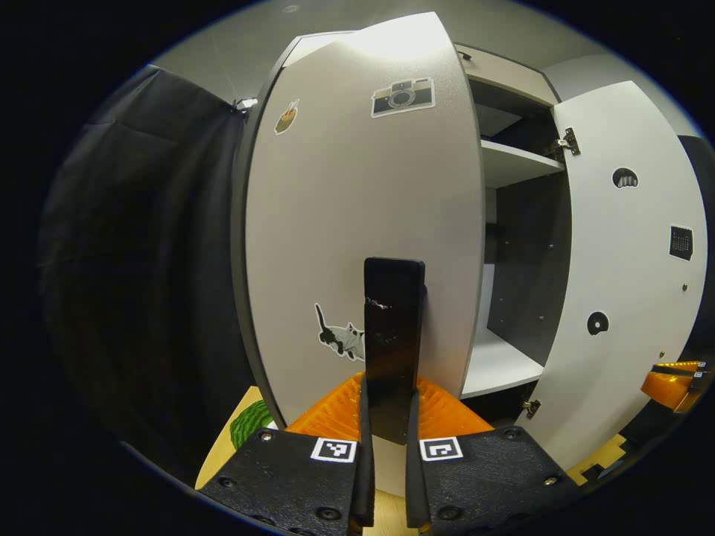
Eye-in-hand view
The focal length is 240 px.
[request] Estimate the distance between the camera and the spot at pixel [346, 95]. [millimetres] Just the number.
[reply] 125
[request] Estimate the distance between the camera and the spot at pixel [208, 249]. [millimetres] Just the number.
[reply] 676
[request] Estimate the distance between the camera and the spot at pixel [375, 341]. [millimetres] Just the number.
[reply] 101
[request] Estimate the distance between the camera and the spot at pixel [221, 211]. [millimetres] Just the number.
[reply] 709
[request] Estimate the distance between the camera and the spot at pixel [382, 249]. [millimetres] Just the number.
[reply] 127
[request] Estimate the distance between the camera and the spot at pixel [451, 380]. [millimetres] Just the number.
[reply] 114
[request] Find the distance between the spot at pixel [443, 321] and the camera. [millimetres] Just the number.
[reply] 115
